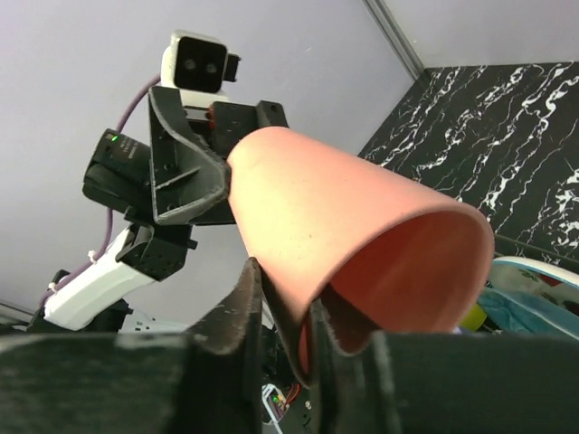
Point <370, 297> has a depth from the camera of 16.6 cm.
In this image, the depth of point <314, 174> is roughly 13.9 cm.
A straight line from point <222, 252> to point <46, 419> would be 87.3 cm long.
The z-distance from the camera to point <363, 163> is 14.3 cm.
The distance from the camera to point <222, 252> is 88.6 cm.
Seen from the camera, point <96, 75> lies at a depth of 64.8 cm.
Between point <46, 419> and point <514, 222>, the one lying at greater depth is point <514, 222>.
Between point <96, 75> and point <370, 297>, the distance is 69.7 cm.
